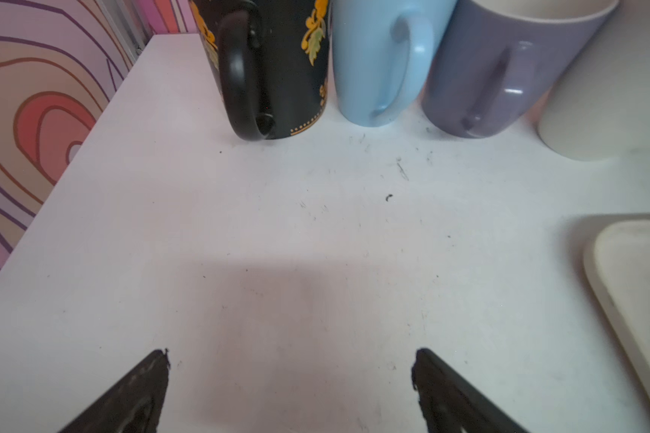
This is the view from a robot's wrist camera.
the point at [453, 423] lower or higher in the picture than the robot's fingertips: lower
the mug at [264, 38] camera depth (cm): 16.3
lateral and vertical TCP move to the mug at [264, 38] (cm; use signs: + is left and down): +1.5, -11.4
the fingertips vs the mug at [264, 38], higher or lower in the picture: lower
